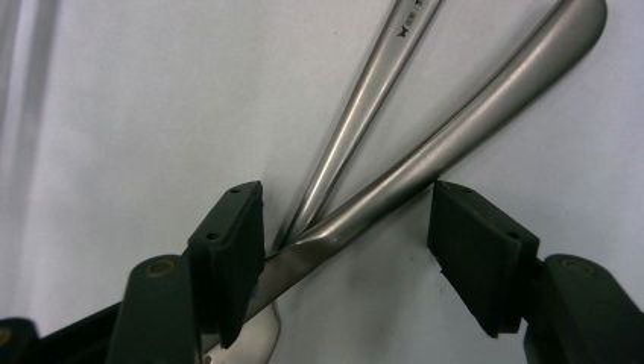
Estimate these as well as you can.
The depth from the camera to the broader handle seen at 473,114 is 10.2 cm.
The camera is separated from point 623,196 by 10.3 cm.
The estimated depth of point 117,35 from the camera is 10.9 cm.
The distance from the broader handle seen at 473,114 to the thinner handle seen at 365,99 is 3.4 cm.
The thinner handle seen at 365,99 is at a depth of 10.5 cm.
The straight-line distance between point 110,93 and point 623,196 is 17.0 cm.
